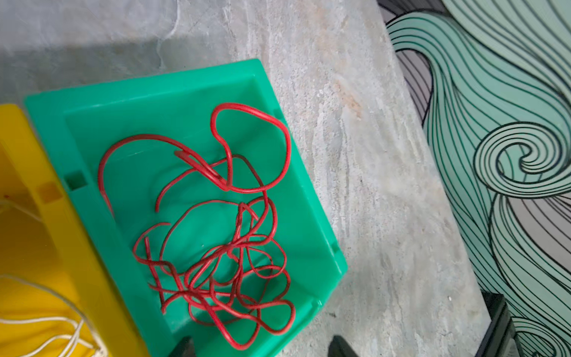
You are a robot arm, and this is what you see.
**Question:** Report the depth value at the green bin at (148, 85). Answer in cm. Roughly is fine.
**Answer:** It's about 12 cm away.

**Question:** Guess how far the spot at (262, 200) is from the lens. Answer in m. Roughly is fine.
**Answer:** Around 0.20 m.

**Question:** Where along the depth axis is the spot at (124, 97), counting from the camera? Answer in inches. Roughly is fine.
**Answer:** Estimated at 4 in.

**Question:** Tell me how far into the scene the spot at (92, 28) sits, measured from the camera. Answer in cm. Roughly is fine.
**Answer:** Somewhere near 18 cm.

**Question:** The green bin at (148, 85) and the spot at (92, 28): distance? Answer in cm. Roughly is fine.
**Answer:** Straight line: 12 cm.

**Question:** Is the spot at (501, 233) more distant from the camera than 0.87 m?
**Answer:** nope

